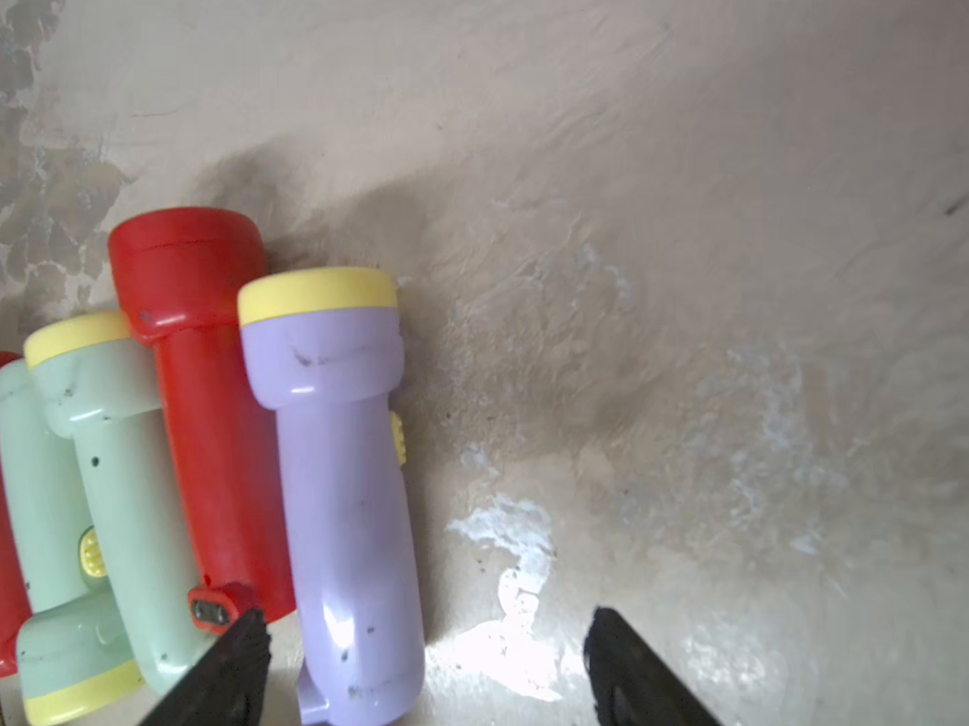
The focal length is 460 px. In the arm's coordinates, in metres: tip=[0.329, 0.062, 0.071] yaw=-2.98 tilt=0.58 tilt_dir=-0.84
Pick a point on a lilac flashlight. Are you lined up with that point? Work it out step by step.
Lilac flashlight: at (344, 509)
Spot straight below the gripper: (490, 554)
Error right in the picture ≈ -0.032 m
Error up in the picture ≈ 0.019 m
Picture right, in the arm's axes = (cos(yaw), sin(yaw)) = (cos(-2.98), sin(-2.98)) = (-0.987, -0.161)
Picture up, in the arm's axes = (-sin(yaw), cos(yaw)) = (0.161, -0.987)
Move = error right × picture right + error up × picture up = -0.032 × (-0.987, -0.161) + 0.019 × (0.161, -0.987) = (0.035, -0.014) m
Goal = tip + move = (0.329, 0.062) + (0.035, -0.014) = (0.364, 0.048) m
Length of the move = √(0.035² + (-0.014)²) = 0.038 m
Lined up (within 0.02 m)? 0.038 ≥ 0.02, so no
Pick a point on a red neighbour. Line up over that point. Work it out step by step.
Red neighbour: at (210, 417)
Spot straight below the gripper: (490, 554)
Error right in the picture ≈ -0.078 m
Error up in the picture ≈ 0.041 m
Picture right, in the arm's axes = (cos(yaw), sin(yaw)) = (cos(-2.98), sin(-2.98)) = (-0.987, -0.161)
Picture up, in the arm's axes = (-sin(yaw), cos(yaw)) = (0.161, -0.987)
Move = error right × picture right + error up × picture up = -0.078 × (-0.987, -0.161) + 0.041 × (0.161, -0.987) = (0.084, -0.028) m
Goal = tip + move = (0.329, 0.062) + (0.084, -0.028) = (0.413, 0.034) m
Length of the move = √(0.084² + (-0.028)²) = 0.089 m
Lined up to begin with (within 0.02 m)? 0.089 ≥ 0.02, so no
